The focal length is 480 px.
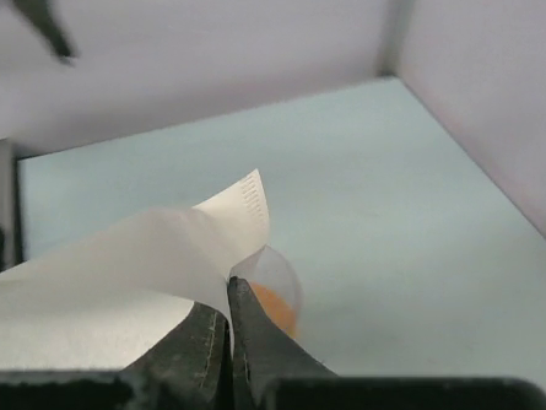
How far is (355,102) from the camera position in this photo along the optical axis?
0.895m

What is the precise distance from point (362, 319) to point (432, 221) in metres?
0.200

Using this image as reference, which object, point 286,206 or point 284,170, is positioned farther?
point 284,170

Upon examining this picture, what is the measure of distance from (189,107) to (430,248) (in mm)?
497

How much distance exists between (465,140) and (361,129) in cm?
16.8

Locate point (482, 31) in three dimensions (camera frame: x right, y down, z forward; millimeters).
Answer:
(303, -251, 736)

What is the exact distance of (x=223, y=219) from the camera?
6.74 inches

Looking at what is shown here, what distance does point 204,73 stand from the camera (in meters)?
0.860

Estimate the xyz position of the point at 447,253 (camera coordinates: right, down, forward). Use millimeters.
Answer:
(237, 67, 673)

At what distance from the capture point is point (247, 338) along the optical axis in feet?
0.308

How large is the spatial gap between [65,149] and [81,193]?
0.590 feet

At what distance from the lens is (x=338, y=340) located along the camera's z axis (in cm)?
57.9

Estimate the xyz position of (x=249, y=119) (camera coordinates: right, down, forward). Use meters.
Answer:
(-0.042, -0.149, 0.856)

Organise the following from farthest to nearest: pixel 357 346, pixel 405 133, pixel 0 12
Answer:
pixel 405 133, pixel 0 12, pixel 357 346

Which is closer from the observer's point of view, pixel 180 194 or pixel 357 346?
pixel 357 346

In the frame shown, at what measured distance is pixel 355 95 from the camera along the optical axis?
910mm

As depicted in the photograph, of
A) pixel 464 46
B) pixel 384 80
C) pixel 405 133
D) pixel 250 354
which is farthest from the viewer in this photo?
pixel 384 80

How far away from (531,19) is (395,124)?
0.253m

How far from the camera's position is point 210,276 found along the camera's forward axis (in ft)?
0.510

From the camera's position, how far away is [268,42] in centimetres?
86.2

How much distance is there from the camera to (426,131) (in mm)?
843

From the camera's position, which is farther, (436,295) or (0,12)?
(0,12)

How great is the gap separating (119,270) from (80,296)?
0.015 m
